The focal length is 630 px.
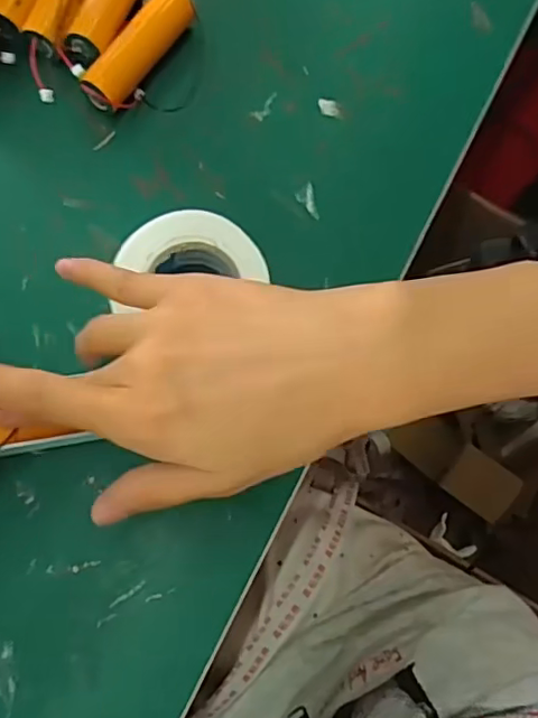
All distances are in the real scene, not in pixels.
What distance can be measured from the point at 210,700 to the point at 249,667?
1.33 inches

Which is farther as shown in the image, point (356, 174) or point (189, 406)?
point (356, 174)

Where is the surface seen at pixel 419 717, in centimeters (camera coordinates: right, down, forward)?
(8.6, 20.5, 36.1)

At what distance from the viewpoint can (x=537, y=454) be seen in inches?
33.30

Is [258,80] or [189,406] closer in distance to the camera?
[189,406]

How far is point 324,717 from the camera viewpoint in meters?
0.388

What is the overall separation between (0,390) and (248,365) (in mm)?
85

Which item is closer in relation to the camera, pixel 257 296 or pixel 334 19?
pixel 257 296

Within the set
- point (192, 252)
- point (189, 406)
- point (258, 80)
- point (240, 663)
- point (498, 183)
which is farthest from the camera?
point (498, 183)

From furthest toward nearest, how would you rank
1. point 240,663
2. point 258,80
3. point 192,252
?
point 240,663
point 258,80
point 192,252

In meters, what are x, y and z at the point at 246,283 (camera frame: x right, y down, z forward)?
(-0.008, -0.026, 0.221)

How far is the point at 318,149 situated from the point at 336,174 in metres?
0.016

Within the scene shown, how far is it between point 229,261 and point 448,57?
0.172 metres

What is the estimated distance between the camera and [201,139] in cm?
32.4

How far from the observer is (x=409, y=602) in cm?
43.3

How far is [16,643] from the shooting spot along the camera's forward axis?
260 millimetres

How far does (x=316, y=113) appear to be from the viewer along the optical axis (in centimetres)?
33.4

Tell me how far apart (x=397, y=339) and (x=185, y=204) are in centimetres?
15.5

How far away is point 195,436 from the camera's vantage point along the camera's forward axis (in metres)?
0.202

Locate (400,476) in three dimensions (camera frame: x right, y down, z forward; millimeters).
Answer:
(175, 158, 852)

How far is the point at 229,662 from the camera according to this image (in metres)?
0.413

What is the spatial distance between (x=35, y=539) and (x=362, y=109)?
26.7 cm

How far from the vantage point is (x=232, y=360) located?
204 millimetres
